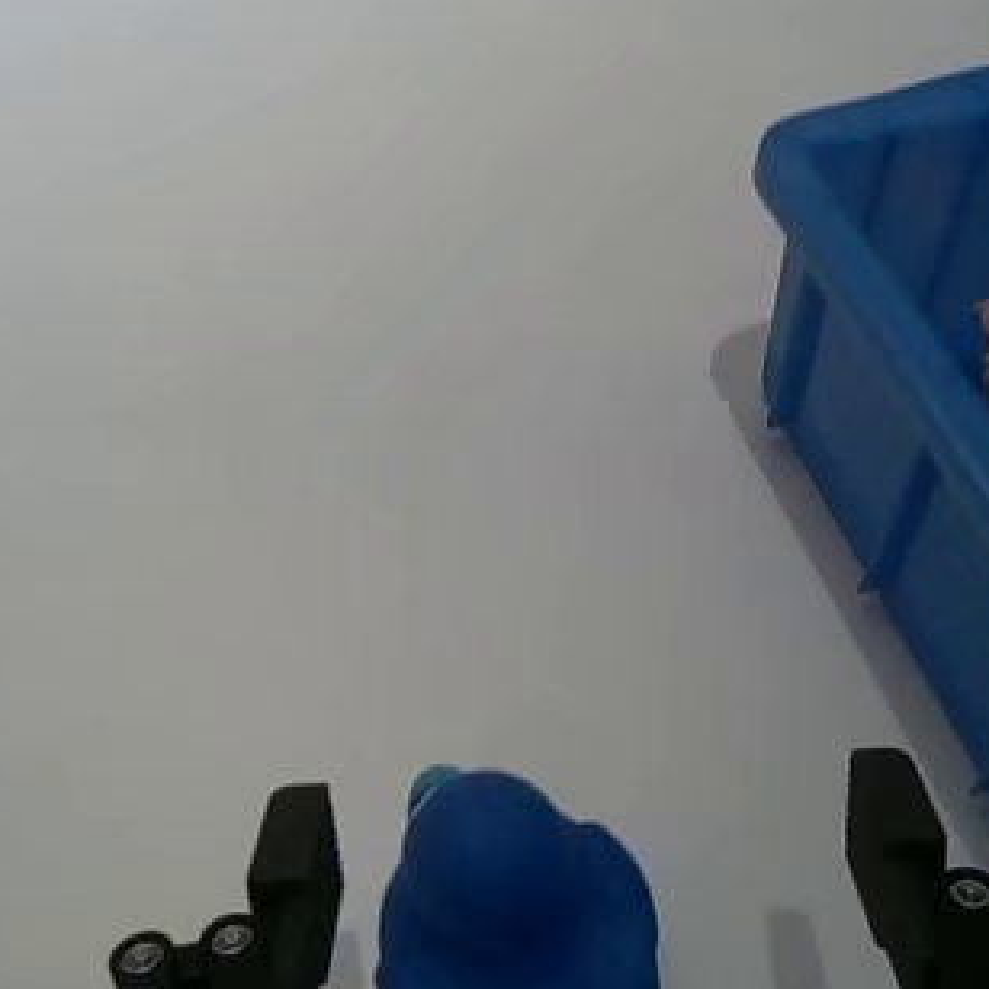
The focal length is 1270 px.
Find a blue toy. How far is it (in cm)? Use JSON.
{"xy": [518, 923], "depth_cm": 17.3}
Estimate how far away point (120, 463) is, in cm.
26.8
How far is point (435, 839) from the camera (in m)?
0.176
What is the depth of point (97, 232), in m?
0.313
